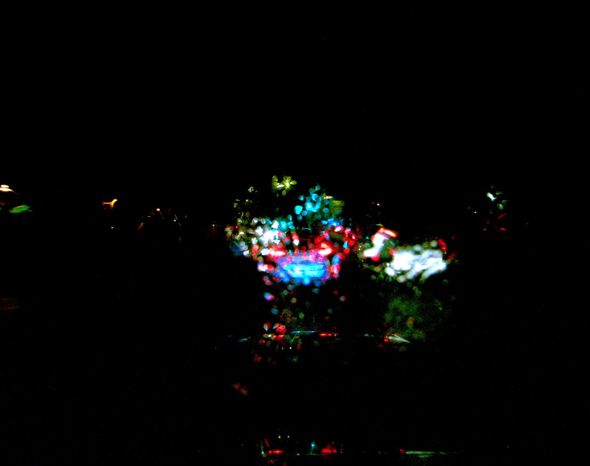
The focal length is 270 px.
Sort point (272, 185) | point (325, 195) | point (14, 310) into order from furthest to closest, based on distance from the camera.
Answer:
point (325, 195), point (272, 185), point (14, 310)

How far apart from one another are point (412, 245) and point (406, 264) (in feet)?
1.66

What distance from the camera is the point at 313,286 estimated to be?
6128 mm

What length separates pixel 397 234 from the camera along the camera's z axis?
681 centimetres

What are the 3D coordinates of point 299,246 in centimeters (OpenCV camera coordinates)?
(12, 30, 628)

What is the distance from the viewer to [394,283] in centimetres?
687

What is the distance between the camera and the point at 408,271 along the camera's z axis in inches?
267

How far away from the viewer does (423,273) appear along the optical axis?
6712 mm

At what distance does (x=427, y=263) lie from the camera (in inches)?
266

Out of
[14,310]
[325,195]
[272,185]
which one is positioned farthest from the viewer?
[325,195]

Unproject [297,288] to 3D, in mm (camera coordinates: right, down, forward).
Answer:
(70, 1259, 6173)

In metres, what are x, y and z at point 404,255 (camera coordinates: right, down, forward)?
(2.82, 0.57, 6.79)

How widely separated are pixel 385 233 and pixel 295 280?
2684 millimetres

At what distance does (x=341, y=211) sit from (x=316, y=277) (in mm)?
37874

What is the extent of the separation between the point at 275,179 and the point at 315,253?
1176cm

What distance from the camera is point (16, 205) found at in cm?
1053

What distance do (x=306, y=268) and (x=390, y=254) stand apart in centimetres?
230

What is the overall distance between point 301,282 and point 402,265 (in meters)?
2.72

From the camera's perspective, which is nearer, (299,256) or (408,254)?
(299,256)

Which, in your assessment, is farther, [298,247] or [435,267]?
[435,267]

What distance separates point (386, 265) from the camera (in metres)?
6.86

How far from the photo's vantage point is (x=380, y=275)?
7.21 metres
